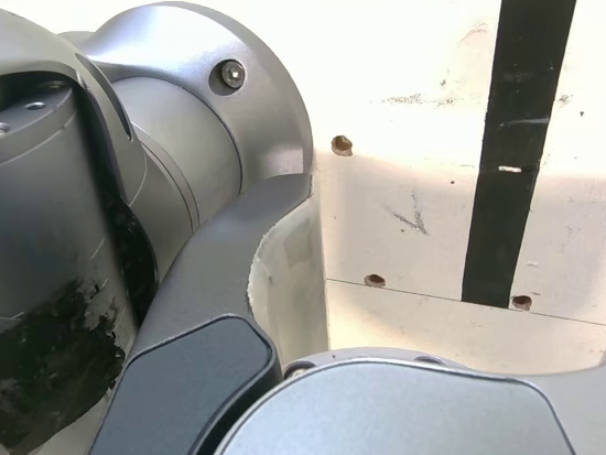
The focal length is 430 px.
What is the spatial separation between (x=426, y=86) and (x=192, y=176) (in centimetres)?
8.6

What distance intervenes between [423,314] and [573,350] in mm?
68

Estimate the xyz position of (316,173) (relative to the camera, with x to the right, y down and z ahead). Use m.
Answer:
(0.006, -0.023, 0.184)

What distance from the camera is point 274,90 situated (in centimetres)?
15.9

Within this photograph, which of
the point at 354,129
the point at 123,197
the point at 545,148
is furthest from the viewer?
the point at 354,129

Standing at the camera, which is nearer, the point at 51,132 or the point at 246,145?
the point at 51,132

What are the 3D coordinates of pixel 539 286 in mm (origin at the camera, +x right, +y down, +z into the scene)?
(100, 25, 179)

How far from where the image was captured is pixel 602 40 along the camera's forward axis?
12.3 centimetres

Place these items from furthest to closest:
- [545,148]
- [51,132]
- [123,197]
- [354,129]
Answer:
[354,129]
[545,148]
[123,197]
[51,132]

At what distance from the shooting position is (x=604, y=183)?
146 mm

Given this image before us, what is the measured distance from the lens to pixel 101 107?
95 millimetres

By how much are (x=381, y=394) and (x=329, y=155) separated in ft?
0.431

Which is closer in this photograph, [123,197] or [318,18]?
[123,197]

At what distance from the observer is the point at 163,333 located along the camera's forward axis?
74mm

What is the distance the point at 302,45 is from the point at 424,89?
47mm

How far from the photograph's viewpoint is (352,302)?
223 millimetres

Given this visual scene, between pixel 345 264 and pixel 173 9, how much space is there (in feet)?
0.427

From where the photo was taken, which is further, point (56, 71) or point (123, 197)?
point (123, 197)

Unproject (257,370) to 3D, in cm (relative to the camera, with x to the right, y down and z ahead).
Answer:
(-0.7, 2.2, 6.6)

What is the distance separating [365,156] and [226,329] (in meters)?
0.116

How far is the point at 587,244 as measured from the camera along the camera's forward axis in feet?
0.528

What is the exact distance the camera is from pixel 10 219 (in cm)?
8.2

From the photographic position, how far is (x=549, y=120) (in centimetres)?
14.1
